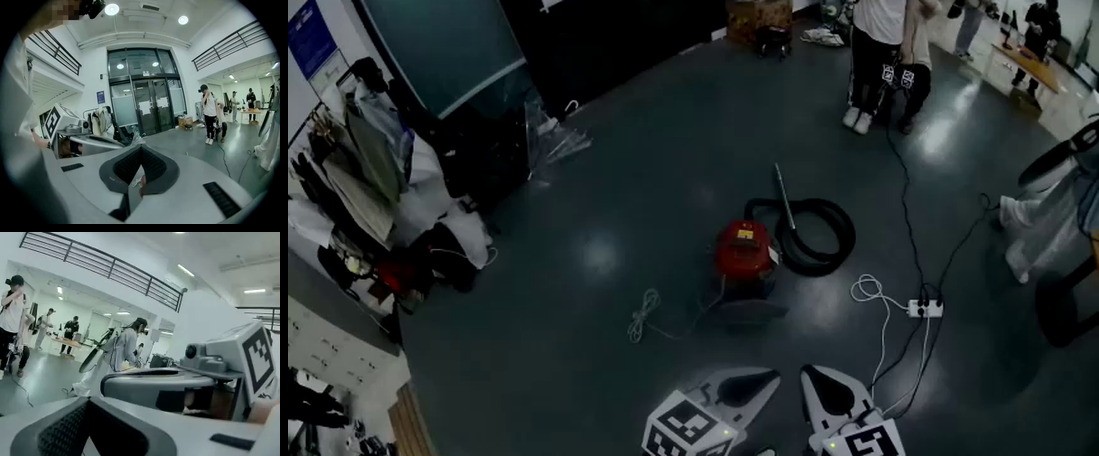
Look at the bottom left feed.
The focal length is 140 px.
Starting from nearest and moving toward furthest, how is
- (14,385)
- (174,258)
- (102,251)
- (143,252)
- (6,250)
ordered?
(14,385) < (6,250) < (102,251) < (143,252) < (174,258)

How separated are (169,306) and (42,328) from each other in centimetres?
495.1

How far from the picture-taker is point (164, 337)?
6.868m

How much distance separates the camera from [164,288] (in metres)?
5.542

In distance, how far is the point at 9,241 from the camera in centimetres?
185.1

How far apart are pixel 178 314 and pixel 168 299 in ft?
2.500

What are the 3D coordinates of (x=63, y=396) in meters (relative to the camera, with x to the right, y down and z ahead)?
(-1.145, 0.873, 1.837)

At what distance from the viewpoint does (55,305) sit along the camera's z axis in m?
5.144

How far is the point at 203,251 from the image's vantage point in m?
4.792

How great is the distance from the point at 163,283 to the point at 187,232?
2.076 m

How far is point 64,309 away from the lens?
17.745 feet

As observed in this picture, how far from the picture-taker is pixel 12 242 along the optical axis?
1.986 metres

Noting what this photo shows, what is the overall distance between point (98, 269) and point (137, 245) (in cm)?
191.6

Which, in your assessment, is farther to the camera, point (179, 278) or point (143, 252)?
point (179, 278)

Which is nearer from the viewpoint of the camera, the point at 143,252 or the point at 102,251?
the point at 102,251

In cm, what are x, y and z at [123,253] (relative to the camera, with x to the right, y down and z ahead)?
(-38.7, -314.8, 422.1)

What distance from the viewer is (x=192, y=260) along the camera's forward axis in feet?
17.501

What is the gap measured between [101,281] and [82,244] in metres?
1.385

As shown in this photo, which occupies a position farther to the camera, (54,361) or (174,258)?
(174,258)

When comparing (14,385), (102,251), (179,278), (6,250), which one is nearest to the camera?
(14,385)

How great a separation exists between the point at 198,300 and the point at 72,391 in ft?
17.365

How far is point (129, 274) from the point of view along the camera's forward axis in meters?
4.519

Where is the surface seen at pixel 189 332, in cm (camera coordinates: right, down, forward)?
(184.4, -39.8, 531.8)
